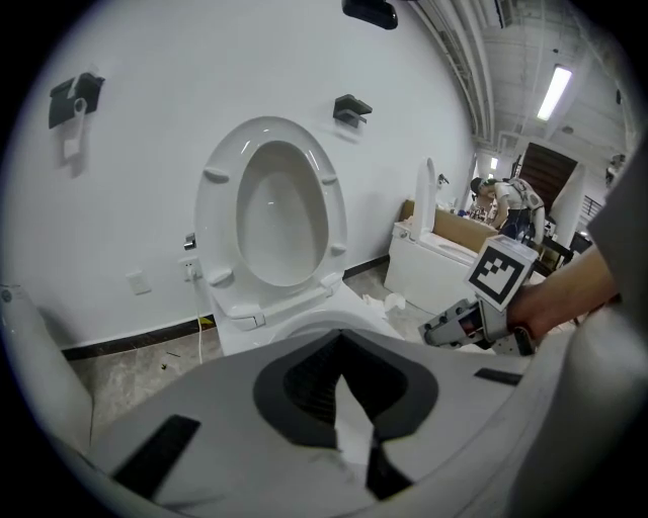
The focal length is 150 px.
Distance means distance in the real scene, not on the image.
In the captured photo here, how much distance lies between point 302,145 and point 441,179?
207.3 centimetres

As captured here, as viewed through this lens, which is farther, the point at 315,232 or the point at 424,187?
the point at 424,187

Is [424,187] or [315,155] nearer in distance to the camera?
[315,155]

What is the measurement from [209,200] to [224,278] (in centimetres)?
14.1

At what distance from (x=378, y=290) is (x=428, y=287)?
356mm

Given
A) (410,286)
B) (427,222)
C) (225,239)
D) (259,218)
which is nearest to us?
(225,239)

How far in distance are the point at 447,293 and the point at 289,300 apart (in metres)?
0.918

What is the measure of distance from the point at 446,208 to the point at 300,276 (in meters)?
1.310

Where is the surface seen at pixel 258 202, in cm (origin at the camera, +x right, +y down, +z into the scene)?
(-16.5, -11.4, 30.6)

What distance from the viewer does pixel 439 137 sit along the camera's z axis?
3.999ft

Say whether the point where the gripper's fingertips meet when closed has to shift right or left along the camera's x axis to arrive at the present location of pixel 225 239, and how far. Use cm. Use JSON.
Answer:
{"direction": "left", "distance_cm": 20.0}

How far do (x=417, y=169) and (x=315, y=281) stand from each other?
1.402m

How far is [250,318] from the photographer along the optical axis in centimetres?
28.6

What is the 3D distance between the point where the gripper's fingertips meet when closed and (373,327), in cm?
29.8

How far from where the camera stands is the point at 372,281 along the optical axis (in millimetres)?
1181

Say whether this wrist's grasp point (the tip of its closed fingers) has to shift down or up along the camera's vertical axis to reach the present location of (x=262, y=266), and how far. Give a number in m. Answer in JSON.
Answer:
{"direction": "up", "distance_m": 0.027}

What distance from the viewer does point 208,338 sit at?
557mm

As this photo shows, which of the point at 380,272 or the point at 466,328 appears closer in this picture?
the point at 466,328

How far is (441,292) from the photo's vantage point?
81.3 centimetres

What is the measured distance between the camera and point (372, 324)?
367mm

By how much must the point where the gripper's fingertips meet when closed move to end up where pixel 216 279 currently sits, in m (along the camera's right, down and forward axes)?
(-0.219, -0.008, 0.123)

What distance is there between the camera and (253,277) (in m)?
0.279

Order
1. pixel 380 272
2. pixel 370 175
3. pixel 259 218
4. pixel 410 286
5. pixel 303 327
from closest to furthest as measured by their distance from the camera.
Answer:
pixel 259 218, pixel 303 327, pixel 370 175, pixel 410 286, pixel 380 272

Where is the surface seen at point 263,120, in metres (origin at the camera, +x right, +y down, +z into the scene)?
(-0.142, -0.272, 0.234)

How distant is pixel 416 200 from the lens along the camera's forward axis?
0.795 m

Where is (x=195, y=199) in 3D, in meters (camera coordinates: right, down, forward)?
(-0.233, -0.093, 0.198)

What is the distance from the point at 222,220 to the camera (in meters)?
0.228
